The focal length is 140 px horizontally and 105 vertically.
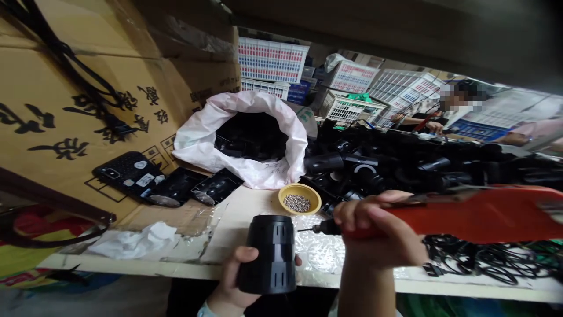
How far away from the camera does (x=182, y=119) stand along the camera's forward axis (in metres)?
0.377

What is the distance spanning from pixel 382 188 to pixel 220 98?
0.522 m

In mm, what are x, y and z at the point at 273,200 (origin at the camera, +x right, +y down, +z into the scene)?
(-20, 158, 379)

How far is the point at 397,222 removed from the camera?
0.124 meters

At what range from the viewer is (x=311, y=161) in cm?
42.8

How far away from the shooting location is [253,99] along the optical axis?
1.084ft

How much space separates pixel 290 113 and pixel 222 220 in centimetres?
36.5

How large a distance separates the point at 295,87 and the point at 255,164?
306.1cm

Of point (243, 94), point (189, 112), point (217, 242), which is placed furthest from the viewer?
point (189, 112)

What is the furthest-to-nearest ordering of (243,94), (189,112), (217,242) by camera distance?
(189,112)
(243,94)
(217,242)

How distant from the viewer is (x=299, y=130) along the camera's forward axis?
374 millimetres

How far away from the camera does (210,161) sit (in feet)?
1.219

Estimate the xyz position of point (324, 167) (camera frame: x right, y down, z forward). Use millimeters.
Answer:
(130, 43, 412)

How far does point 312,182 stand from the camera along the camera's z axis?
0.387m

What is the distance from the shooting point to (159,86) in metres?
0.282

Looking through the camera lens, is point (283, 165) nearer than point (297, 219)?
No

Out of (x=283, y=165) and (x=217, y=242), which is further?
(x=283, y=165)

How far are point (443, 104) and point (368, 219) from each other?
1.469m

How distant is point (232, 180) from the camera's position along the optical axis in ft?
1.298

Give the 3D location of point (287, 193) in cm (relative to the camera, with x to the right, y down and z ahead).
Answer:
(2.0, 13.8, 39.1)

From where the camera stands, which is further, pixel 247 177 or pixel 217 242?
pixel 247 177

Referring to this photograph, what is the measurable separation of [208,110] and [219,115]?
0.092ft

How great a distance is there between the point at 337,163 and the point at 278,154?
0.195 metres
